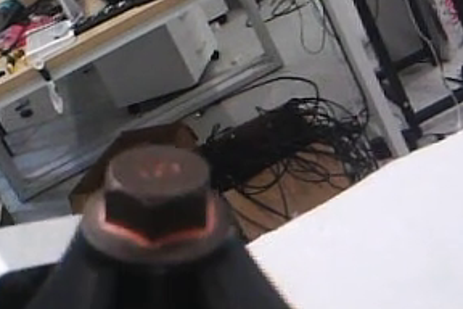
true width of the rusty bolt: 1.4 cm
